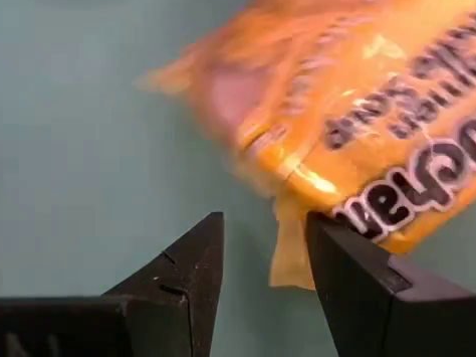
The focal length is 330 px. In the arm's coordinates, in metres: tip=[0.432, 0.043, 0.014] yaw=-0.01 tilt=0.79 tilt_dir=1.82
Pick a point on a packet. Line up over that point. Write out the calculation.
Packet: pixel (289, 258)
Where the gripper would land: (276, 231)
Offset right in the picture ≈ 0.004 m
Offset up in the picture ≈ -0.009 m
Picture right, in the arm's axes = (cos(yaw), sin(yaw)) = (cos(-0.01), sin(-0.01)) = (1.000, -0.010)
Picture up, in the arm's axes = (-sin(yaw), cos(yaw)) = (0.010, 1.000)
Move = offset right × picture right + offset up × picture up = 0.004 × (1.000, -0.010) + (-0.009) × (0.010, 1.000) = (0.004, -0.009) m
Target = tip + move = (0.432, 0.043) + (0.004, -0.009) = (0.436, 0.034) m
Distance to move = √(0.004² + (-0.009)²) = 0.010 m
Lined up already (within 0.02 m)? 0.010 < 0.02, so yes
